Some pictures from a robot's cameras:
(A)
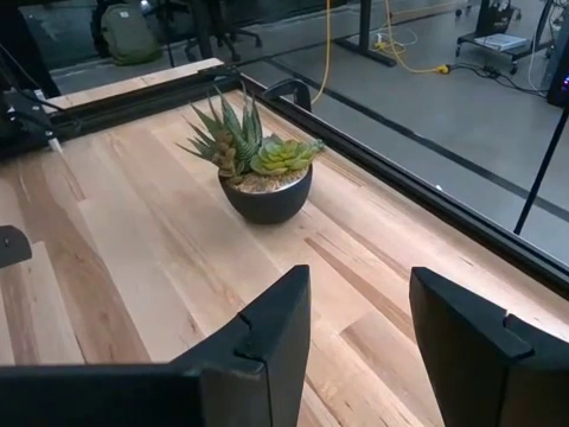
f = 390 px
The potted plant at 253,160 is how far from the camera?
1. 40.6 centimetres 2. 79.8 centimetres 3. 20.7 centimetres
1.
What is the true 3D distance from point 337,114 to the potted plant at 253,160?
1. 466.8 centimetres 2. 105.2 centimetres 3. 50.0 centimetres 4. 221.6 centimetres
4.
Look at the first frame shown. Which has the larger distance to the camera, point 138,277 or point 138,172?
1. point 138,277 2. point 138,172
2.
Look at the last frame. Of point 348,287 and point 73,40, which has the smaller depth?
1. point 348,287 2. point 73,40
1.
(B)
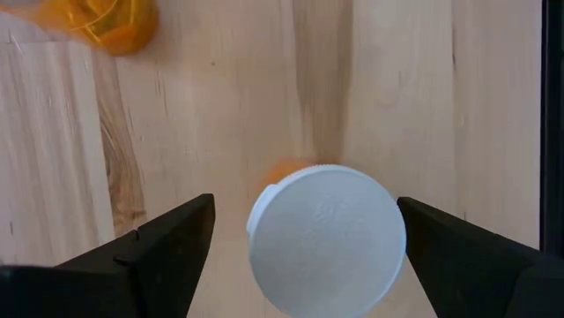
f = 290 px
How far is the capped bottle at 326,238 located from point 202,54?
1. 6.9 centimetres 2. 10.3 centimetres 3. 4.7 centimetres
2.
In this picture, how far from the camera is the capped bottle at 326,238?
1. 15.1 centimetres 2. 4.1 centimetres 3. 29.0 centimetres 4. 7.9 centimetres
4.
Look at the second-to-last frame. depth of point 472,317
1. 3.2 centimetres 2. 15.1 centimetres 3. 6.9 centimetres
3.
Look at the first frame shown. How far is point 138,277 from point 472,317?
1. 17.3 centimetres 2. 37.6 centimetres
2.
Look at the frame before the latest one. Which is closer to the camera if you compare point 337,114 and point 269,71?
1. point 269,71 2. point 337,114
2.
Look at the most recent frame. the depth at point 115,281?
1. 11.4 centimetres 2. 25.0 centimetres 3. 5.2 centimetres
3.
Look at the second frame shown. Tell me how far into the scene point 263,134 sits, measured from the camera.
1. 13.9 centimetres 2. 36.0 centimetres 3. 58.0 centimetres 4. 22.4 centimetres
1.
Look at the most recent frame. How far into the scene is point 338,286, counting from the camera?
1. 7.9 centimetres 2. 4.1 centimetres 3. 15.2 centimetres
1.
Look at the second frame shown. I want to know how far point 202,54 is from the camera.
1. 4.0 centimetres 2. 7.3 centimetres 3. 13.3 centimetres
3.
